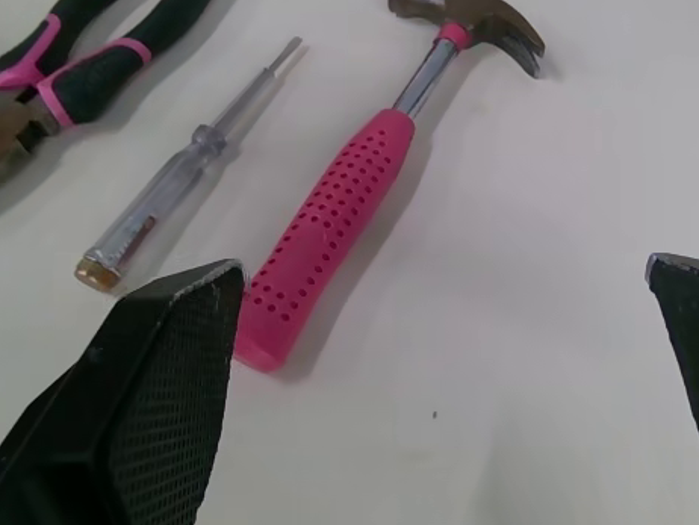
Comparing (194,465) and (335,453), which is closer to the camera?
(194,465)

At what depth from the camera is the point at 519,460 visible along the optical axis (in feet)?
0.516

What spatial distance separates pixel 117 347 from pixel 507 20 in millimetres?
207

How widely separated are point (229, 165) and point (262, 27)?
7.3cm

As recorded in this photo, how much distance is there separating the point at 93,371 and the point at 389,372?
115mm

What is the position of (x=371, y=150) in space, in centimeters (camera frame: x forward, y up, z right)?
(19.9, 3.8, 0.7)

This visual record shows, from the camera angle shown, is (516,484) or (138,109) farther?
(138,109)

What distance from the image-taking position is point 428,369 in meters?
0.172

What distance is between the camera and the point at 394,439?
0.164 m

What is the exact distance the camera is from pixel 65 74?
0.737ft

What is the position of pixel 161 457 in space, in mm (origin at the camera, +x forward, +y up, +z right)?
(70, -22, -21)

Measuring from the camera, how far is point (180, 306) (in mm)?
78

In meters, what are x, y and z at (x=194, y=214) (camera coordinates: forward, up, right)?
(0.205, 0.017, -0.052)

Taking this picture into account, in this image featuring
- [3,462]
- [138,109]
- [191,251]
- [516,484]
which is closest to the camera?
[3,462]

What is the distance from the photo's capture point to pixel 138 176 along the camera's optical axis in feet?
0.708

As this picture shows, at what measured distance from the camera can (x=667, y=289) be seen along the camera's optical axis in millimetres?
93

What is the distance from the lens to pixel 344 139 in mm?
216

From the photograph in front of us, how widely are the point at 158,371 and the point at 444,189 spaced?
0.147 meters

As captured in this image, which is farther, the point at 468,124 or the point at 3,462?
the point at 468,124

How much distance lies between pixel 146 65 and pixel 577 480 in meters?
0.215

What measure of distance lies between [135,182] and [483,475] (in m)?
0.150

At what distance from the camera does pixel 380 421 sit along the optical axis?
167 mm

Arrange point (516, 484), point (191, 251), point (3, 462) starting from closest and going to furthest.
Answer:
1. point (3, 462)
2. point (516, 484)
3. point (191, 251)
